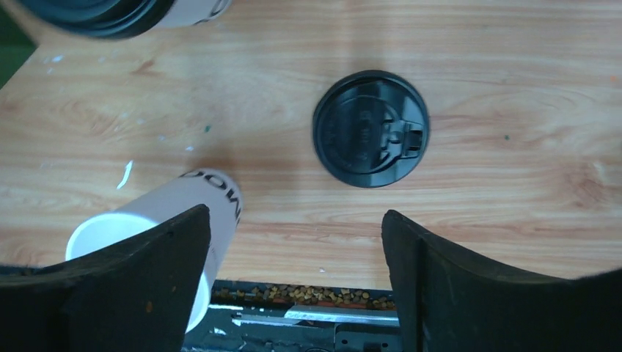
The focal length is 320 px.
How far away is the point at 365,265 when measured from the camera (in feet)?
0.959

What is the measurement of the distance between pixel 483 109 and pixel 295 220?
0.175m

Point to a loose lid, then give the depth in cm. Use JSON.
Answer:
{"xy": [372, 128], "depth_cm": 23.0}

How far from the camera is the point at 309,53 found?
0.231 meters

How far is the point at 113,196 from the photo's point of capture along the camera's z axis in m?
0.296

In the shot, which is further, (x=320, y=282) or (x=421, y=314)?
(x=320, y=282)

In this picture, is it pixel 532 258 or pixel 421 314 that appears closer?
pixel 421 314

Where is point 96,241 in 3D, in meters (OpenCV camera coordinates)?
(-0.121, 0.039, 0.178)

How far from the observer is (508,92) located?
0.225 m

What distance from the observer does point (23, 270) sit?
350mm

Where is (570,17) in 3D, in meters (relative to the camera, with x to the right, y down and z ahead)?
(0.172, -0.103, 0.205)

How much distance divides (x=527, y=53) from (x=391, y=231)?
0.591ft

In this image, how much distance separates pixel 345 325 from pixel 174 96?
10.66 inches

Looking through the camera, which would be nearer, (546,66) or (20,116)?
(546,66)

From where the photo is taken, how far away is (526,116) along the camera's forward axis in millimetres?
230

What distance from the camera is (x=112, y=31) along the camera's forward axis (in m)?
0.130

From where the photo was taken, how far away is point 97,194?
0.297 m

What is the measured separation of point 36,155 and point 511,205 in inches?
16.63
